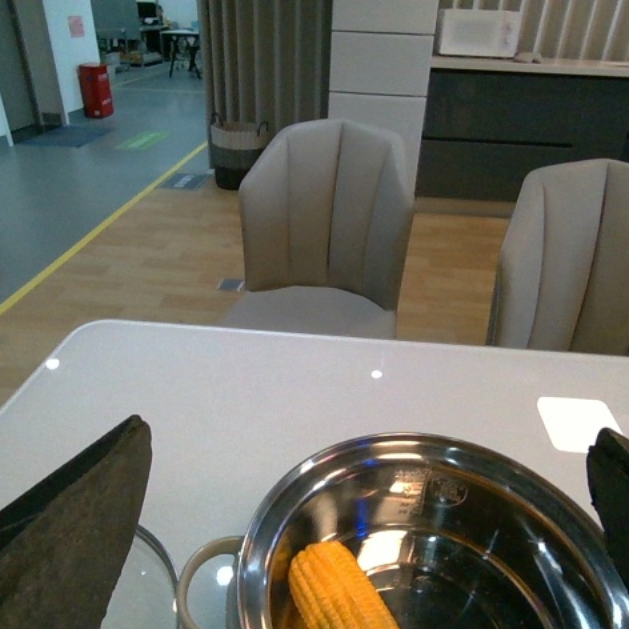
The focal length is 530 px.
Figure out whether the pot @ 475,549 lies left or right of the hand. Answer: Right.
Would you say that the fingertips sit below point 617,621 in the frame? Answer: No.
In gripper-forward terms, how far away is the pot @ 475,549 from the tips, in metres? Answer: 0.194 m.
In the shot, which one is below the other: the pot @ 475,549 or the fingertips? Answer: The pot @ 475,549.
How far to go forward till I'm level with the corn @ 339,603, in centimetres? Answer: 13.0 cm.
